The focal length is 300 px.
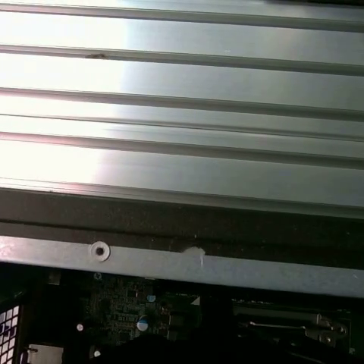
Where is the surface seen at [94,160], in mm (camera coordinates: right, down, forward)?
(-75, -18, 260)

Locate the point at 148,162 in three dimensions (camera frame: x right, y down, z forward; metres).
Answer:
(-0.028, -0.016, 0.256)

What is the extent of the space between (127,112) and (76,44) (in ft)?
0.259

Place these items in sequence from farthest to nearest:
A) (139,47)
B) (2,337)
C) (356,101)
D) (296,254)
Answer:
(139,47), (356,101), (2,337), (296,254)

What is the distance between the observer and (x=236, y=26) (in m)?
0.260

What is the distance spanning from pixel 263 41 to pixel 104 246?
9.64 inches

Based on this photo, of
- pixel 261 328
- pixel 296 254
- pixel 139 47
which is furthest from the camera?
pixel 139 47

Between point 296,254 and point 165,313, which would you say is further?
point 165,313

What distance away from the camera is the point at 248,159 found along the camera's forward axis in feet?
0.823

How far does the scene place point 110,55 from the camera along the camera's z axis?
10.54 inches

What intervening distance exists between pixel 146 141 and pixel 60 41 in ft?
0.399

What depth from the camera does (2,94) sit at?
0.273 metres

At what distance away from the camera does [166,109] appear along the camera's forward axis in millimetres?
259

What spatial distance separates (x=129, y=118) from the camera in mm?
261

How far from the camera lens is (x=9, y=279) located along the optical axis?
0.462ft

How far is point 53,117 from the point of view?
0.266 meters

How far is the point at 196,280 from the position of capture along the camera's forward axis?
72mm

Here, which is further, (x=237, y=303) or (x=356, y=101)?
(x=356, y=101)

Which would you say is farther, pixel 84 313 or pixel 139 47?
pixel 139 47

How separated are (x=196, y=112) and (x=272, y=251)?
0.659 ft

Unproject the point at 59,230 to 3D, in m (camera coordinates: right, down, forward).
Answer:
(-0.030, 0.012, 0.075)

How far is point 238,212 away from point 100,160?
207 millimetres

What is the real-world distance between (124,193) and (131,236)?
0.604ft
